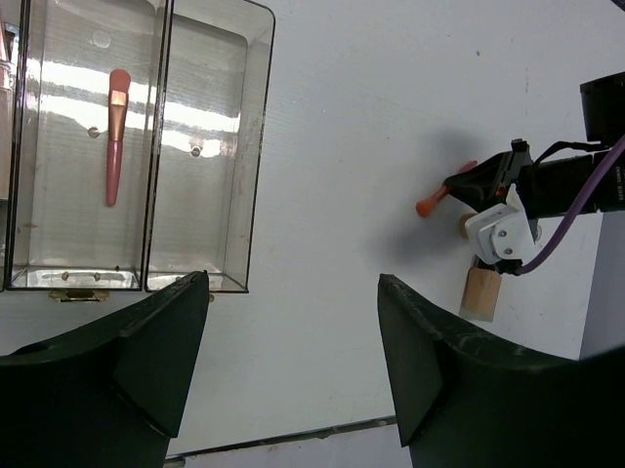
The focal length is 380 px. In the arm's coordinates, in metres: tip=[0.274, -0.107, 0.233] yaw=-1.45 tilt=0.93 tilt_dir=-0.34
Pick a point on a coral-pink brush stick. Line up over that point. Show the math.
Coral-pink brush stick: at (120, 78)
Spot straight below the gripper: (174, 238)
Gap right in the picture ≈ -0.040 m
Gap up in the picture ≈ 0.130 m
Picture right, in the arm's axes = (cos(yaw), sin(yaw)) = (cos(-1.45), sin(-1.45)) = (0.121, -0.993)
Picture up, in the arm's axes = (-sin(yaw), cos(yaw)) = (0.993, 0.121)
Move = gap right * picture right + gap up * picture up = -0.040 * (0.121, -0.993) + 0.130 * (0.993, 0.121) = (0.124, 0.055) m
New position = tip + move = (0.274, -0.107) + (0.124, 0.055) = (0.398, -0.052) m
Distance to move = sqrt(0.124^2 + 0.055^2) = 0.136 m
Lined up already (within 0.02 m)? 0.136 >= 0.02, so no
